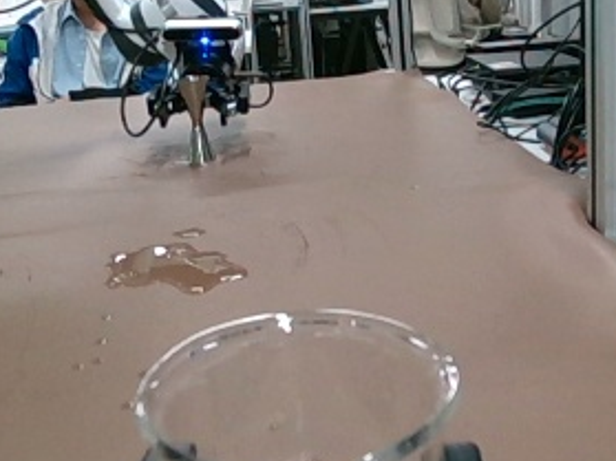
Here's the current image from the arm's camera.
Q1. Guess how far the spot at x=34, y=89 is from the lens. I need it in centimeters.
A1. About 255.1 centimeters.

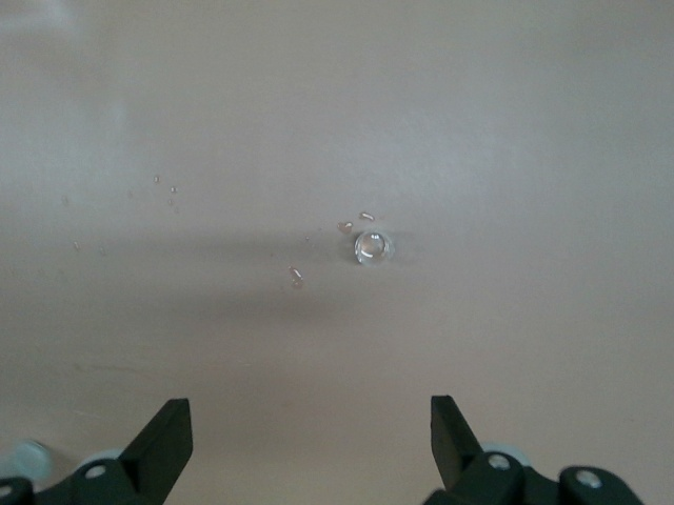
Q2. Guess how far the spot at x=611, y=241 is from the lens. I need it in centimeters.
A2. About 59.5 centimeters.

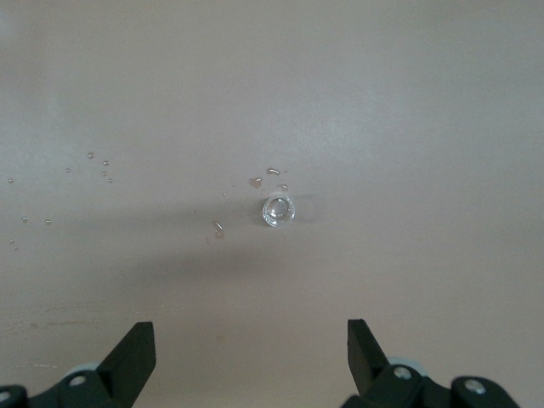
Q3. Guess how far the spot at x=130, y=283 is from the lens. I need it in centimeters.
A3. About 60.0 centimeters.

